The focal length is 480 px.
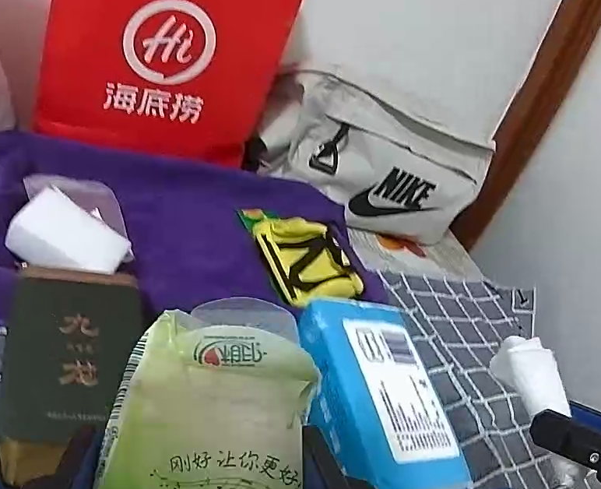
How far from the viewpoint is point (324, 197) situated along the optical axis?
0.548 m

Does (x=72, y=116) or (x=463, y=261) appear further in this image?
(x=463, y=261)

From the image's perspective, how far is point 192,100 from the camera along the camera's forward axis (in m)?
0.456

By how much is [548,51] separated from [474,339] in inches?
20.79

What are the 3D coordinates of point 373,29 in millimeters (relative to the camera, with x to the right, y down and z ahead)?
(111, -295, 612)

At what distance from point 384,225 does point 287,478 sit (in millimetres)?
536

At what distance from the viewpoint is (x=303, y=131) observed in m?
0.546

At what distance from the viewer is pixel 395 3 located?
1.957ft

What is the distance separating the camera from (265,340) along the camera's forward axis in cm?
12.5

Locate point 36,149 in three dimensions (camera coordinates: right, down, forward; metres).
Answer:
(-0.243, -0.098, 0.398)

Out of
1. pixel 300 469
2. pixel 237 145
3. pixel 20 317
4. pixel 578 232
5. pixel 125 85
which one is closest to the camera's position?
pixel 300 469

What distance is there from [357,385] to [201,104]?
1.022 ft

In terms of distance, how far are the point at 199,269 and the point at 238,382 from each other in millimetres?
301

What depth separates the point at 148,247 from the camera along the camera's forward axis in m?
0.402

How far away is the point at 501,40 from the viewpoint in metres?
0.694

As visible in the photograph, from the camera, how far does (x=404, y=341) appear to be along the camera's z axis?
36.1cm

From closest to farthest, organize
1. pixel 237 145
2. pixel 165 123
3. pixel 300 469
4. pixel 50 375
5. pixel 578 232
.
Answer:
pixel 300 469 < pixel 50 375 < pixel 165 123 < pixel 237 145 < pixel 578 232

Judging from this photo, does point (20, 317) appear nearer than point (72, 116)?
Yes

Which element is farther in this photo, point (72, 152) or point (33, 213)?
point (72, 152)

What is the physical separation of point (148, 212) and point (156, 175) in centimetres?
5.0

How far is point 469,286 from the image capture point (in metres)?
0.643

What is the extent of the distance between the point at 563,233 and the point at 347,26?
0.465 m

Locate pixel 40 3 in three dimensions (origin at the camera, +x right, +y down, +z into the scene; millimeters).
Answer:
(-261, -277, 420)
